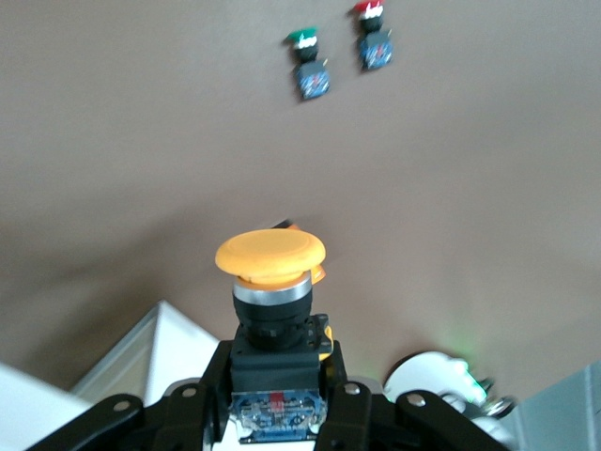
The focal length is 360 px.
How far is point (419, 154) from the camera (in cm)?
54.6
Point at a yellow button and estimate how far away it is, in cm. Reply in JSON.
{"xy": [272, 256], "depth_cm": 12.7}
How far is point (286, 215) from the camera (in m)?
0.521
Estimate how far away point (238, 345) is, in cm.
13.6
